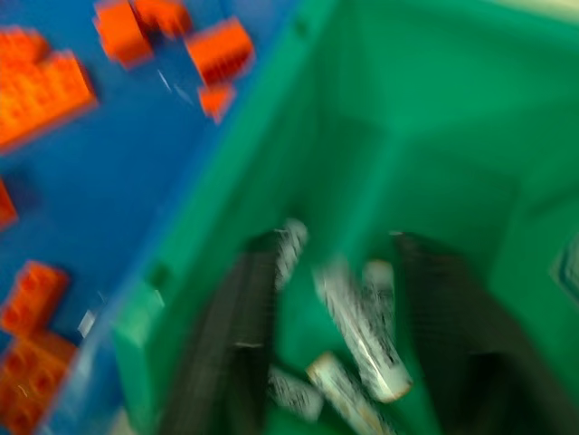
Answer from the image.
- Report the point-to-point distance between pixel x=199, y=60 and pixel x=228, y=66.
Options: 1.6 centimeters | 2.8 centimeters
- 1.6 centimeters
- Pixel x=199, y=60 or pixel x=157, y=252: which one is nearer the camera?
Options: pixel x=199, y=60 | pixel x=157, y=252
- pixel x=157, y=252
- what is distance of pixel x=242, y=306 to the camera
Options: 12.3 centimeters | 3.5 centimeters | 6.6 centimeters | 1.9 centimeters
- 6.6 centimeters
